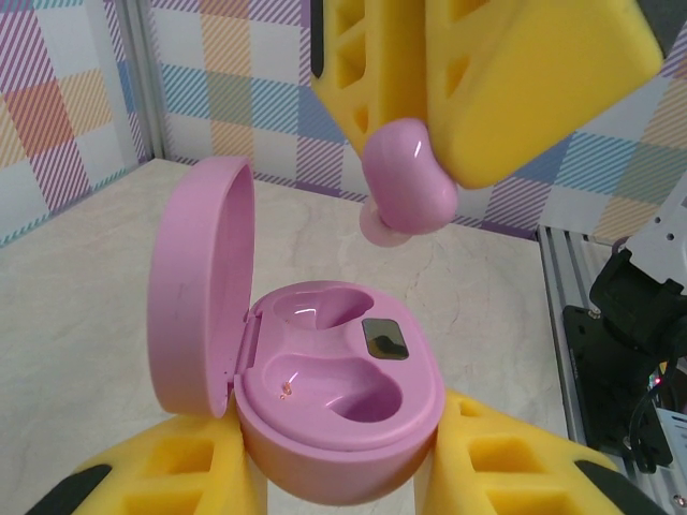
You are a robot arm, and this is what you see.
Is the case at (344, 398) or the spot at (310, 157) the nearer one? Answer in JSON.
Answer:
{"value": "case at (344, 398)"}
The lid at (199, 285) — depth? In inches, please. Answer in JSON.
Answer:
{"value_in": 2.1}
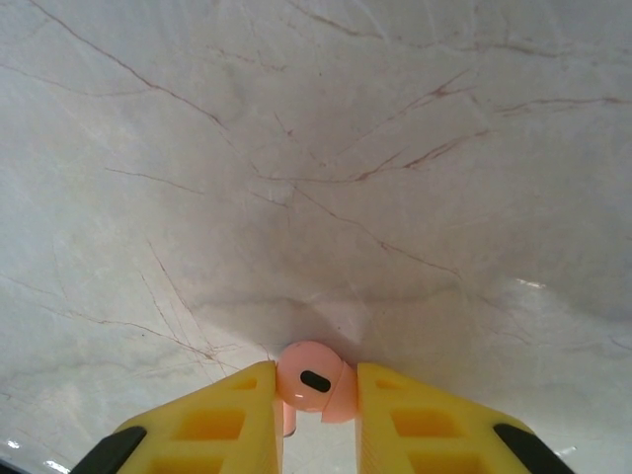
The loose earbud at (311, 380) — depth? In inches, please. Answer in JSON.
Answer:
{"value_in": 3.3}
